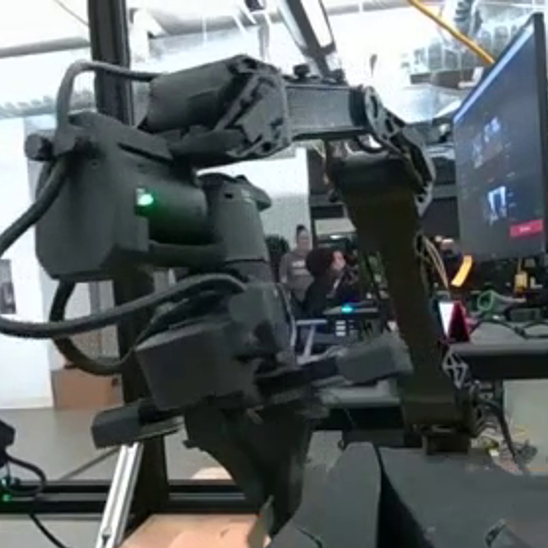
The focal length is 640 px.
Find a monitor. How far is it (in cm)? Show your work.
Position in the image: (503, 114)
Edges: (499, 57), (507, 257)
Apparent size = √((507 - 499)² + (257 - 57)²) = 200 px
Physical size ≈ 36.0 cm
Distance = focal length × physical size / apparent size = 640 × 36.0 / 200 = 115.2 cm
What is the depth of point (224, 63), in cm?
35.5
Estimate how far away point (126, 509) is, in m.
0.728
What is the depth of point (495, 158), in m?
1.228
